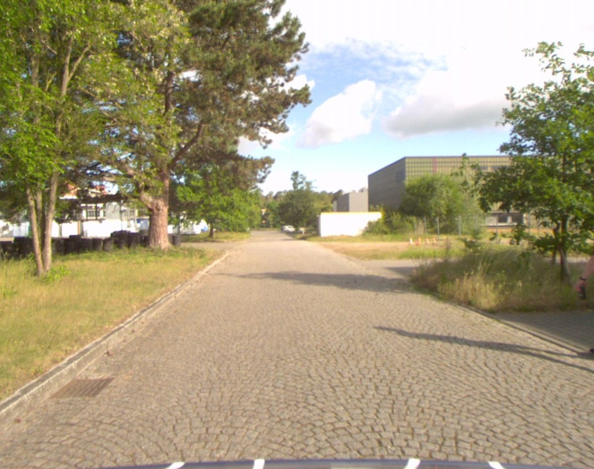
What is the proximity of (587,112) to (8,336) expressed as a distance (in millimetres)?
11073

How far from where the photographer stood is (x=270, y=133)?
23.8m

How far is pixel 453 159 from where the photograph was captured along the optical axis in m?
62.5

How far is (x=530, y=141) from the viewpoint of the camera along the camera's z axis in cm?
1068

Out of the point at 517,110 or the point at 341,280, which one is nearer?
the point at 517,110

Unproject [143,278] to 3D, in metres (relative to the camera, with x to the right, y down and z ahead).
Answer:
(-3.99, 1.14, 11.48)

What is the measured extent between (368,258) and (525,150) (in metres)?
11.9

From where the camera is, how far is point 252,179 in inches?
1098

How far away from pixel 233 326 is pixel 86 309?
8.57 feet

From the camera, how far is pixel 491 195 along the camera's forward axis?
423 inches

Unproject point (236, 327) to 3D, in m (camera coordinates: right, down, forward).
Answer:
(-1.05, 1.58, 7.65)

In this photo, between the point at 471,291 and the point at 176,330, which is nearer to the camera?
the point at 176,330

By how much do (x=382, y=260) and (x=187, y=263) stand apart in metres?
8.99

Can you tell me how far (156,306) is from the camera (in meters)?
9.27

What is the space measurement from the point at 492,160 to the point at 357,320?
200ft

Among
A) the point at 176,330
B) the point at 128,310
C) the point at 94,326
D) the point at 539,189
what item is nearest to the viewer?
the point at 94,326

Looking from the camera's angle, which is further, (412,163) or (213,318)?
(412,163)

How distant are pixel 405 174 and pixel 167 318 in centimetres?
5783

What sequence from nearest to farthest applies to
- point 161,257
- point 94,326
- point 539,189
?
point 94,326 → point 539,189 → point 161,257

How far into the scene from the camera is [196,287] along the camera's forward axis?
12890 mm

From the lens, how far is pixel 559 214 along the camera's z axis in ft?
31.2

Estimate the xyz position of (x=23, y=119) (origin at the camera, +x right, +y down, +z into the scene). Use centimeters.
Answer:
(-602, -250, 956)

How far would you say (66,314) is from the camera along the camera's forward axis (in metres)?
7.19
